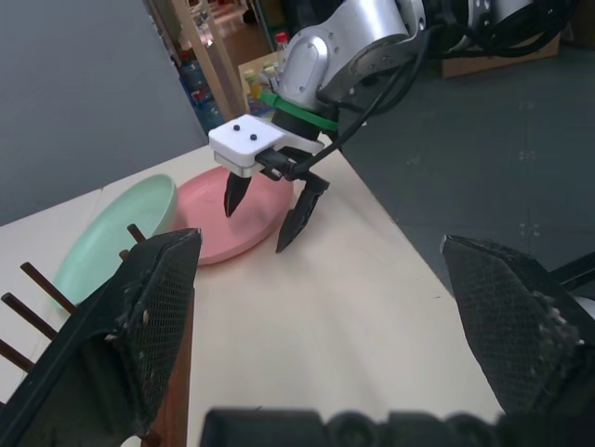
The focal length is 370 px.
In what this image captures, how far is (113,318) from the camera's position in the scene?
2.43 inches

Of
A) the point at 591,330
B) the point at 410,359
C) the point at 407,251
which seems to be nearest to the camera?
the point at 591,330

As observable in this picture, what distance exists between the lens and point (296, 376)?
0.876 feet

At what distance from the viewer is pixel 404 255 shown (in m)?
0.322

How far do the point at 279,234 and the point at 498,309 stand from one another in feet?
0.948

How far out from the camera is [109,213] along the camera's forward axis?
19.52 inches

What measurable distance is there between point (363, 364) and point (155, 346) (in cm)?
21.4

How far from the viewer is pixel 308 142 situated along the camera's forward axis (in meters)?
0.321

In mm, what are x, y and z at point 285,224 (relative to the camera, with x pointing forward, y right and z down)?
(352, -10, -1)

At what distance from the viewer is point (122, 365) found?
63 millimetres

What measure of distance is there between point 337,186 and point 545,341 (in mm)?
367

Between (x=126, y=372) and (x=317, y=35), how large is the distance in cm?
29.6

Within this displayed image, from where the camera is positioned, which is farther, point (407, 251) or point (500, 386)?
point (407, 251)

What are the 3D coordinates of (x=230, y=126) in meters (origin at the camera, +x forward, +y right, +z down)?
(0.305, -0.055, -0.083)

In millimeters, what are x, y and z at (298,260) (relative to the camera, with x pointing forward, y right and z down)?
(357, 2, 33)

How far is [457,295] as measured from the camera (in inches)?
3.77

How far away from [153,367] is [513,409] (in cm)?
7.1

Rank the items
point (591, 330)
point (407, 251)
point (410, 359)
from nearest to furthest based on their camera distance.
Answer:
point (591, 330) → point (410, 359) → point (407, 251)

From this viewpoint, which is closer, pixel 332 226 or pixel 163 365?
pixel 163 365

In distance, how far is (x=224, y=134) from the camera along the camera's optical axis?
0.973 feet

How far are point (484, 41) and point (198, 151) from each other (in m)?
0.472

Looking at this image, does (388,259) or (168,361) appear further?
(388,259)

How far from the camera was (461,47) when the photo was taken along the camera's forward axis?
28.2cm
